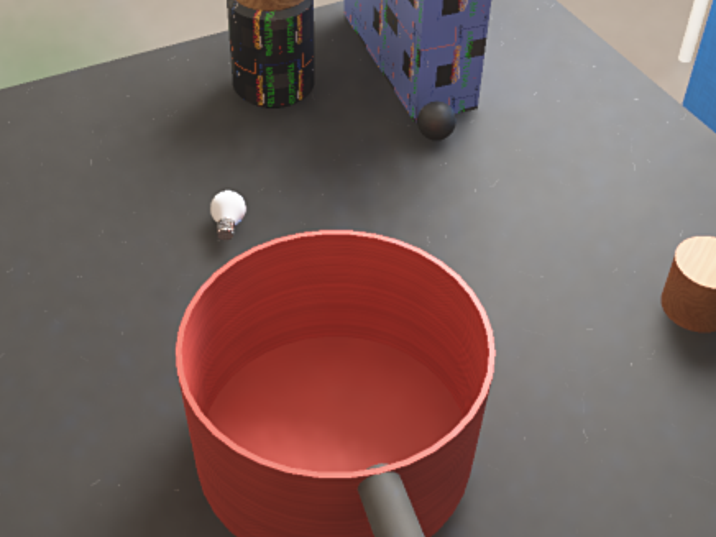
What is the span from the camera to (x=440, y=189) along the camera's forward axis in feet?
2.60

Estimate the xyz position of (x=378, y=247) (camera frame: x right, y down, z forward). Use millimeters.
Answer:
(12, -13, 623)

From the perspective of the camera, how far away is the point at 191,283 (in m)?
0.72

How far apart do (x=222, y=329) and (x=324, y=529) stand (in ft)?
0.47

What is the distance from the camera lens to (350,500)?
52.1 cm

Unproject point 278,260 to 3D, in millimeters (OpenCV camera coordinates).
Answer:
(-47, -5, 625)

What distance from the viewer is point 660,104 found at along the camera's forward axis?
2.864 feet

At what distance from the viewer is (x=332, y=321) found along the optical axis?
0.67 m

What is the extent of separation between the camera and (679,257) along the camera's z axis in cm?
68.7

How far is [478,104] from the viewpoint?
867mm

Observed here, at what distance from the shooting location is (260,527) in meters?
0.56

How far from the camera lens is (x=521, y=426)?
64.4cm

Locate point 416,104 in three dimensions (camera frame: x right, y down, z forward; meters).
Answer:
(0.047, -0.131, 0.833)
